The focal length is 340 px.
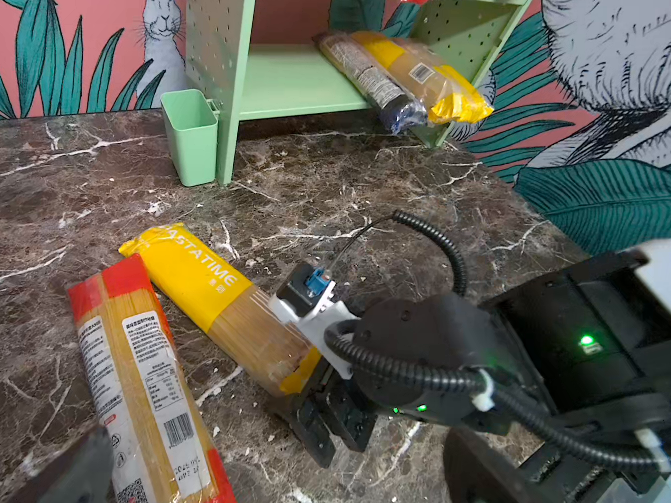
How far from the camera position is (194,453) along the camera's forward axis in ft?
0.887

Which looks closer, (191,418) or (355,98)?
(191,418)

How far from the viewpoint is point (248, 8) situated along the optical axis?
1.114ft

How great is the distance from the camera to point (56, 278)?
340 mm

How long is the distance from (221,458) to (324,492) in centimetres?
10.1

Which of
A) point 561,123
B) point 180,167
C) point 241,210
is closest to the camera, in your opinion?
point 180,167

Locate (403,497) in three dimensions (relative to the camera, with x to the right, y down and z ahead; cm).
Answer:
(6.1, 22.2, 34.4)

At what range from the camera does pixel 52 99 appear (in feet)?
1.645

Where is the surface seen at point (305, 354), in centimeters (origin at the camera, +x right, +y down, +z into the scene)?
(-3.4, 9.9, 34.6)

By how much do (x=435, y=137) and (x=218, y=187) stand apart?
50.0 cm

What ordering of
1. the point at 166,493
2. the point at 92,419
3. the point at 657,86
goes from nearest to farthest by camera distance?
1. the point at 166,493
2. the point at 92,419
3. the point at 657,86

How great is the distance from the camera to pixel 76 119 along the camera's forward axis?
0.501 meters

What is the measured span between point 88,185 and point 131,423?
33.8 cm

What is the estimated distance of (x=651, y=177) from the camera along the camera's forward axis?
69.4 cm

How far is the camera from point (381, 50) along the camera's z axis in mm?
628

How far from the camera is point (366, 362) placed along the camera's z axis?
204mm

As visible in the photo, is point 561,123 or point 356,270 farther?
point 561,123

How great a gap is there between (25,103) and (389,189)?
2.128 feet

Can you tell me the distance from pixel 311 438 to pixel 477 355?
0.538 ft

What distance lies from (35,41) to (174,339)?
49.2 centimetres

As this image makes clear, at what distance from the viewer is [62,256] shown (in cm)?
35.7

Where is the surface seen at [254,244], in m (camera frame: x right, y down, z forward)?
(-0.119, -0.009, 0.467)

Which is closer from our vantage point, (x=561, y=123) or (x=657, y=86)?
(x=657, y=86)
